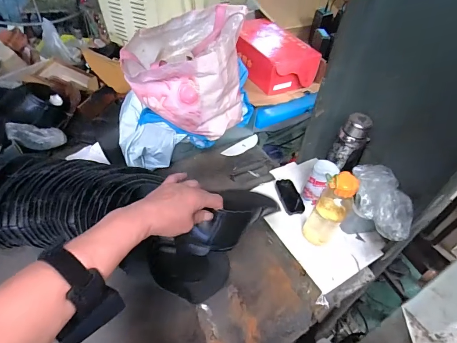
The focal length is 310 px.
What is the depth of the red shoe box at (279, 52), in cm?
110.6
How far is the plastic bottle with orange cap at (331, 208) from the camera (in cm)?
72.7
